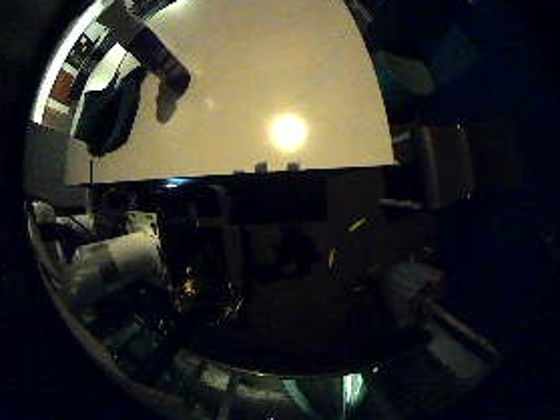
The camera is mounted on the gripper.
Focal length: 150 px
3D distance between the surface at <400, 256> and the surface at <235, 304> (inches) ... 49
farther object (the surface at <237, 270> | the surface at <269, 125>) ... surface at <237, 270>
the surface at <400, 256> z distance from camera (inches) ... 40
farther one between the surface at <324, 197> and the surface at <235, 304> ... surface at <324, 197>
